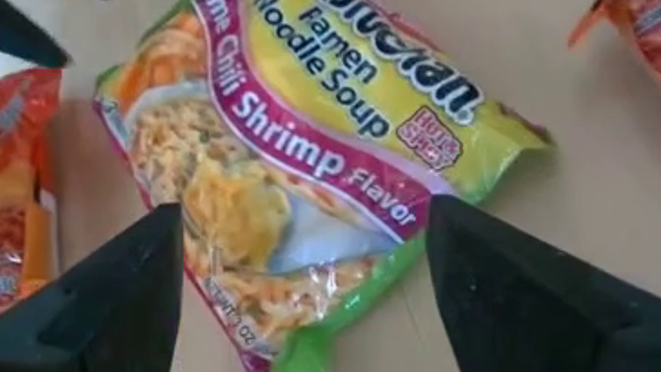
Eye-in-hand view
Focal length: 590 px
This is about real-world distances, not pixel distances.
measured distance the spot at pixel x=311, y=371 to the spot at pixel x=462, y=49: 110mm.
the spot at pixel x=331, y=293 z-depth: 174mm.
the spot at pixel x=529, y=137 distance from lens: 171mm.
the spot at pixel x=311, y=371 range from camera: 178mm.
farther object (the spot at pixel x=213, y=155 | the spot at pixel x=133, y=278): The spot at pixel x=213, y=155.
